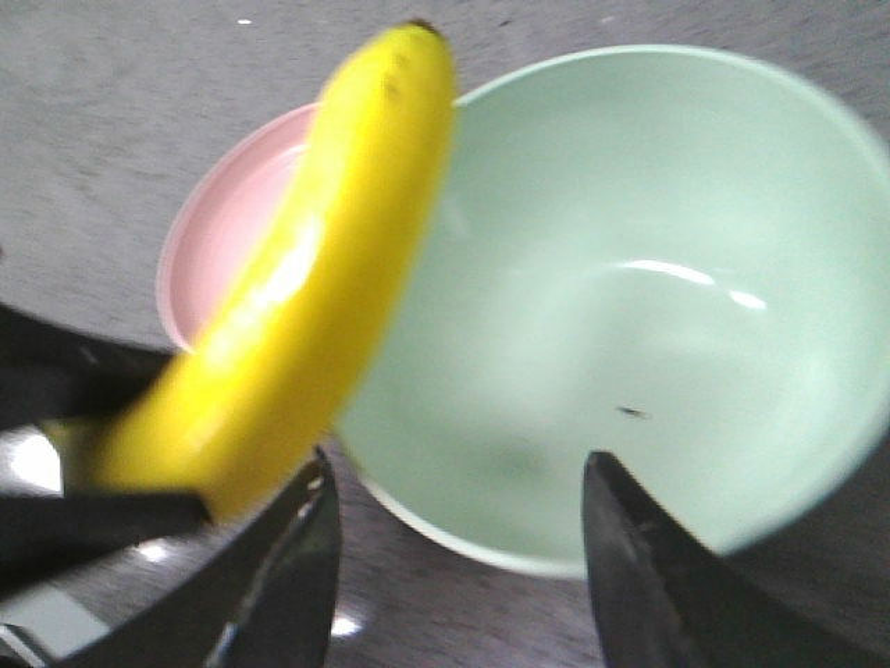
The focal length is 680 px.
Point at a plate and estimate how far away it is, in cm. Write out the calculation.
Pixel: (221, 237)
Endpoints: (159, 318), (288, 113)
Size in pixels = √((288 - 159)² + (318 - 113)²) = 242 px
Actual size ≈ 15.7 cm
Depth = focal length · actual size / size in pixels = 680 · 15.7 / 242 = 44.1 cm
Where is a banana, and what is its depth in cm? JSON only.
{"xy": [305, 280], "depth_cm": 16.8}
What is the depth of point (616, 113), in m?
0.276
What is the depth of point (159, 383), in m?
0.191
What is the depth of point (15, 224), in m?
0.599
